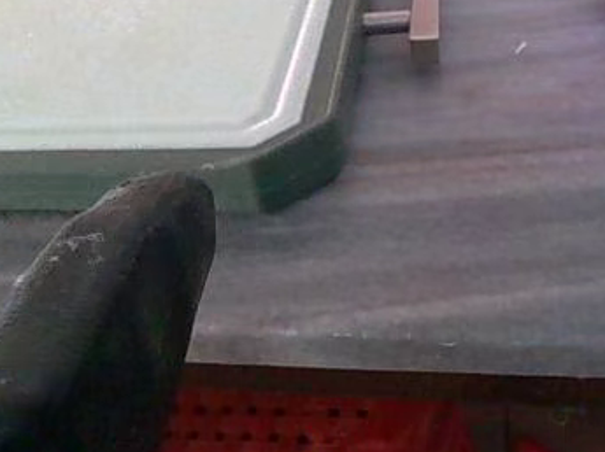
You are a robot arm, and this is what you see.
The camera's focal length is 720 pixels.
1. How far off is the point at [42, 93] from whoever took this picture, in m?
Approximately 0.252 metres.
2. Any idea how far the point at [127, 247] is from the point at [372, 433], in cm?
About 40.8 centimetres, straight-line.
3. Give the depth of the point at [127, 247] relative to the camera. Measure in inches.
Its depth is about 3.0 inches.
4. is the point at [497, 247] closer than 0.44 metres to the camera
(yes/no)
Yes.
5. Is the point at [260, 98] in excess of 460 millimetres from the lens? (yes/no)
No.
